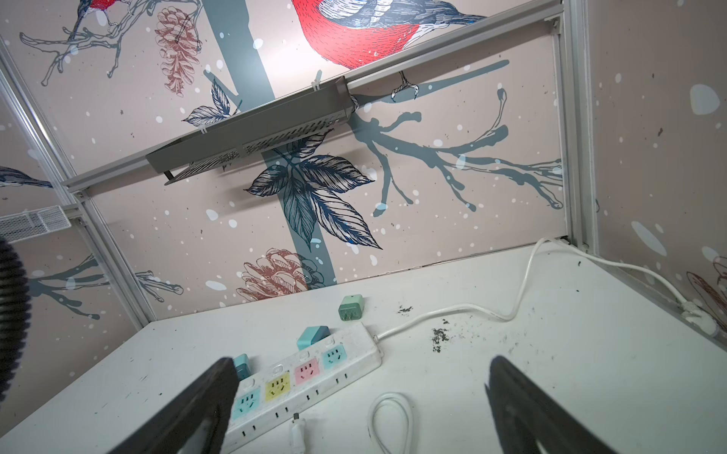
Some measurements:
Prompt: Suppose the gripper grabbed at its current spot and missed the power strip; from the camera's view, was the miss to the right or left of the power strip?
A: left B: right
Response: B

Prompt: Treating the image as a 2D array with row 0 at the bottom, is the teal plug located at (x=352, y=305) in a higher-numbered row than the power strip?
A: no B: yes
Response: B

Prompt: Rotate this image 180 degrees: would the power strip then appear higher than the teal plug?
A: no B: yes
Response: B

